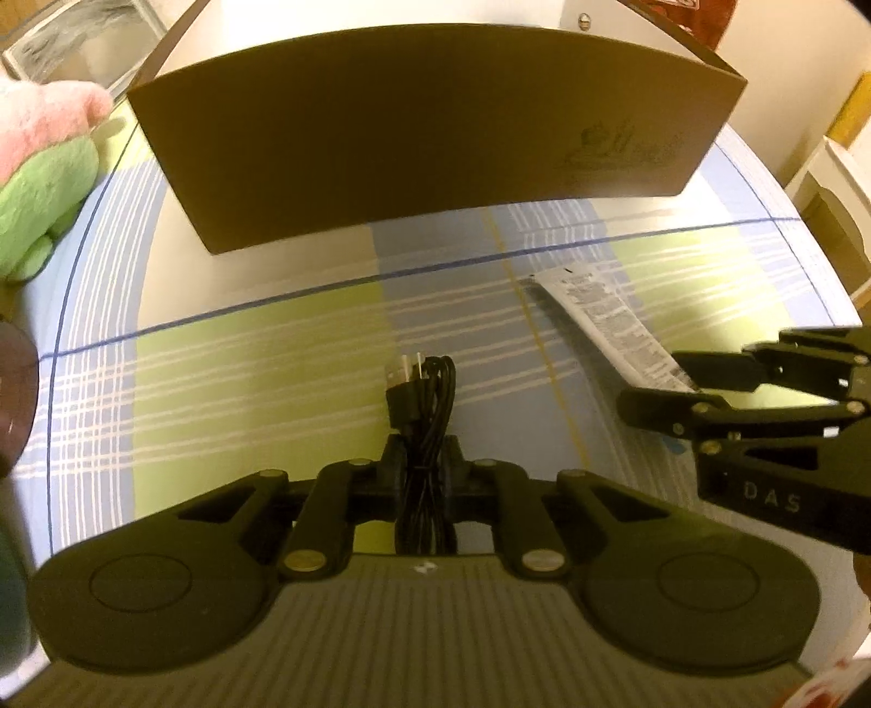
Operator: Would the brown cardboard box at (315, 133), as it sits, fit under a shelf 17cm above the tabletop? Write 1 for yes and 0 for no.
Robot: 1
